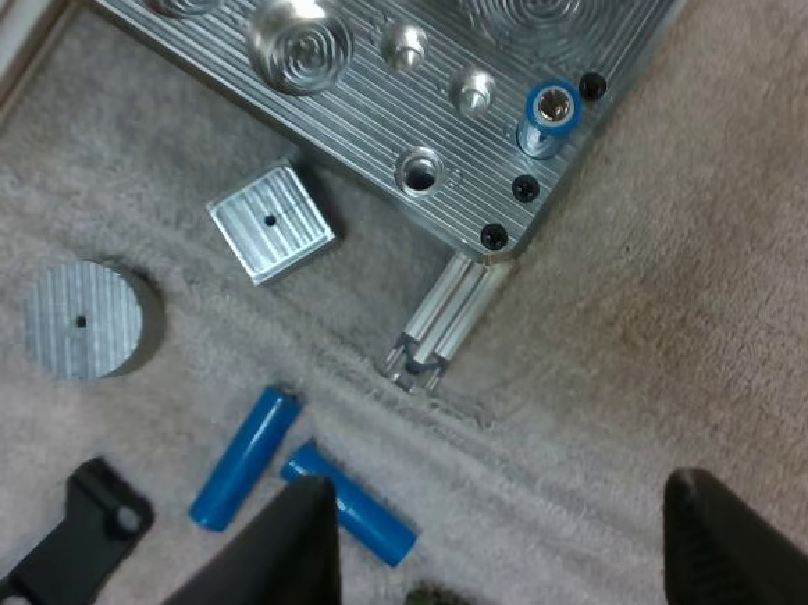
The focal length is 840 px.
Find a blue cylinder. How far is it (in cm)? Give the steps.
Position in the image: (267, 423)
Endpoints: (203, 526), (288, 391)
Size in the image = √((288 − 203)² + (526 − 391)²) = 160 px
Real size ≈ 6.7 cm
Distance = focal length × real size / size in the image = 840 × 6.7 / 160 = 35.2 cm
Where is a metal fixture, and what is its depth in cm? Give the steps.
Position in the image: (270, 221)
Endpoints: (232, 248), (311, 198)
Size in the image = √((311 − 232)² + (248 − 198)²) = 93 px
Real size ≈ 3.9 cm
Distance = focal length × real size / size in the image = 840 × 3.9 / 93 = 35.2 cm
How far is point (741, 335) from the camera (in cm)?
37.9
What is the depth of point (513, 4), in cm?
32.4
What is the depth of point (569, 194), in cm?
38.0
